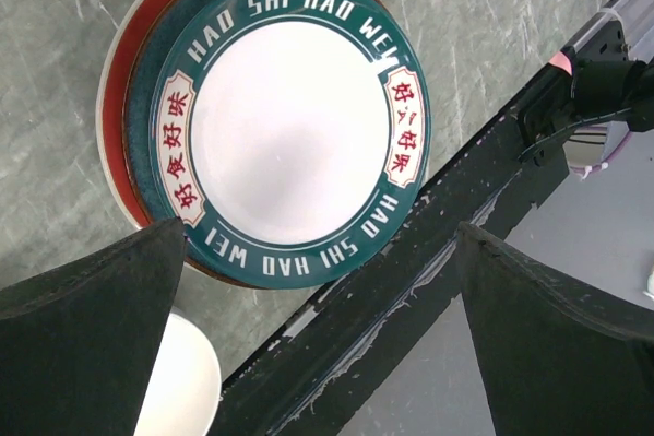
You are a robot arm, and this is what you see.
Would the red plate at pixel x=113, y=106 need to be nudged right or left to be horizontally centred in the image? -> Right
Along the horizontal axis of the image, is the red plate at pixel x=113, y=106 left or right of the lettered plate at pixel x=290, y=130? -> Left
